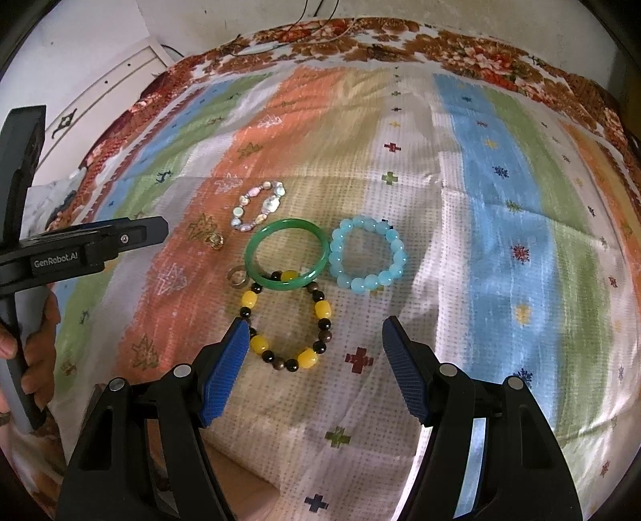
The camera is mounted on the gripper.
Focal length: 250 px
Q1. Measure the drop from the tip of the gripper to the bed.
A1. approximately 51 mm

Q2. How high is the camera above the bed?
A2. approximately 181 mm

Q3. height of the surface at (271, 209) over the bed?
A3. approximately 0 mm

